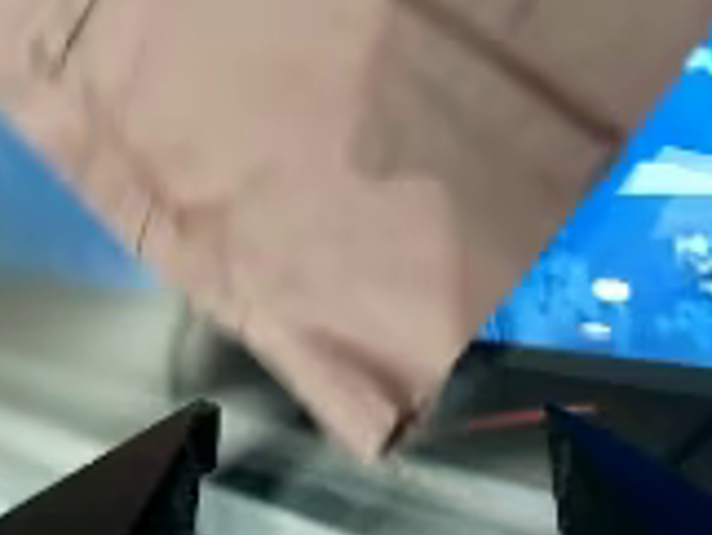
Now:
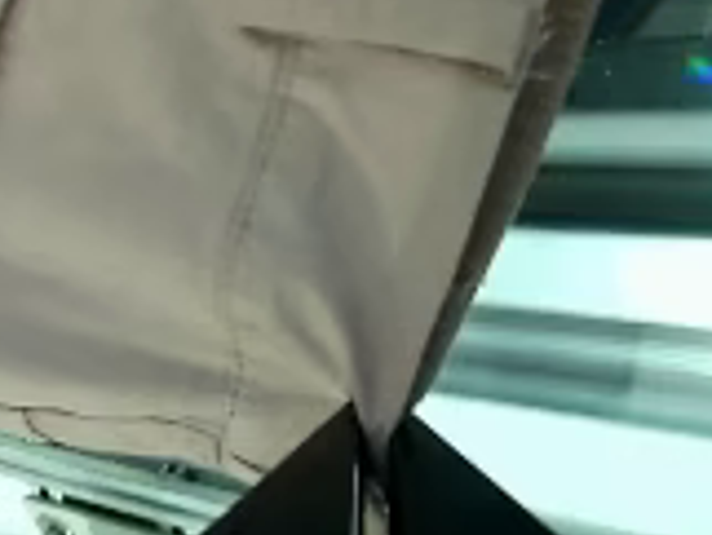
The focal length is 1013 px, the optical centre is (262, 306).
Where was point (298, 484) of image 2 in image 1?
on the gripper
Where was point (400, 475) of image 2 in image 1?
on the gripper
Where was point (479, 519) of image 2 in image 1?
on the gripper
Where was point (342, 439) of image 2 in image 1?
on the gripper
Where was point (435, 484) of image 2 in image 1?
on the gripper
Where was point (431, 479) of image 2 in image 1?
on the gripper
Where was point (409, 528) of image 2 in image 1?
on the gripper
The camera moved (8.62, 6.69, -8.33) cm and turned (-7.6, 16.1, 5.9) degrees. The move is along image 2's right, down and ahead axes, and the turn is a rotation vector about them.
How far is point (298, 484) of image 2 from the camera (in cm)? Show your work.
Match in image 1: it moves with the camera, so can't triangulate
Depth ≈ 13.1 cm
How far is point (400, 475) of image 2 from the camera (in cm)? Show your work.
Match in image 1: it moves with the camera, so can't triangulate
Depth ≈ 13.7 cm
